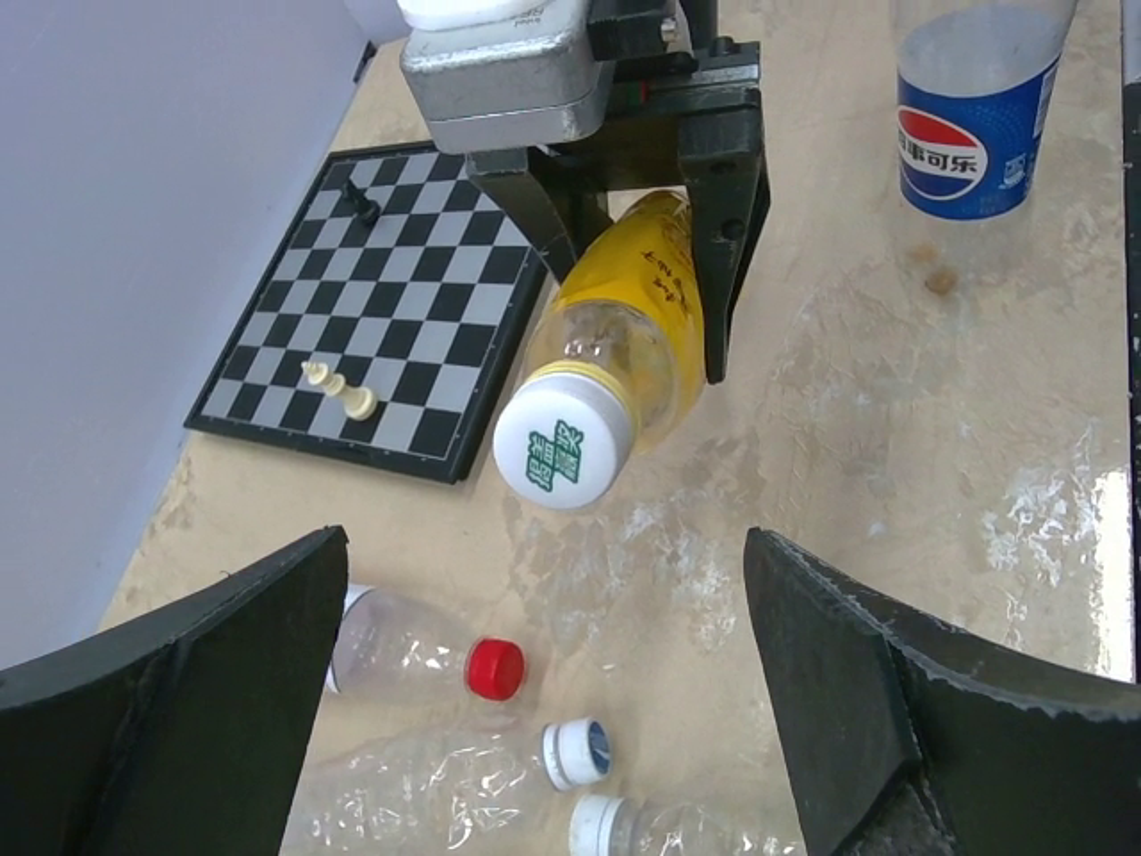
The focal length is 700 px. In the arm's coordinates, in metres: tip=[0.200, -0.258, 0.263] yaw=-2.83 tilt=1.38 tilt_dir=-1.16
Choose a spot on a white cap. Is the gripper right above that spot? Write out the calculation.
White cap: pixel (564, 428)
Spot straight below the gripper: (779, 707)
Offset right in the picture ≈ 0.007 m (measured in the arm's xy plane; from this camera angle, the point appears left of the landing spot)
Offset up in the picture ≈ 0.024 m
Picture right, in the arm's axes = (cos(yaw), sin(yaw)) = (cos(-2.83), sin(-2.83)) = (-0.952, -0.307)
Picture up, in the arm's axes = (-sin(yaw), cos(yaw)) = (0.307, -0.952)
Move = offset right × picture right + offset up × picture up = 0.007 × (-0.952, -0.307) + 0.024 × (0.307, -0.952) = (0.001, -0.025) m
Target = tip + move = (0.200, -0.258) + (0.001, -0.025) = (0.201, -0.283) m
Length of the move = √(0.001² + (-0.025)²) = 0.025 m
Lined up (within 0.02 m)? 0.025 ≥ 0.02, so no
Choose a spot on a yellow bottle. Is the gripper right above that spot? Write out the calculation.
Yellow bottle: pixel (615, 355)
Spot straight below the gripper: (779, 707)
Offset right in the picture ≈ 0.014 m (measured in the arm's xy plane; from this camera angle, the point appears left of the landing spot)
Offset up in the picture ≈ 0.052 m
Picture right, in the arm's axes = (cos(yaw), sin(yaw)) = (cos(-2.83), sin(-2.83)) = (-0.952, -0.307)
Picture up, in the arm's axes = (-sin(yaw), cos(yaw)) = (0.307, -0.952)
Move = offset right × picture right + offset up × picture up = 0.014 × (-0.952, -0.307) + 0.052 × (0.307, -0.952) = (0.003, -0.054) m
Target = tip + move = (0.200, -0.258) + (0.003, -0.054) = (0.203, -0.312) m
Length of the move = √(0.003² + (-0.054)²) = 0.054 m
Lined up (within 0.02 m)? 0.054 ≥ 0.02, so no
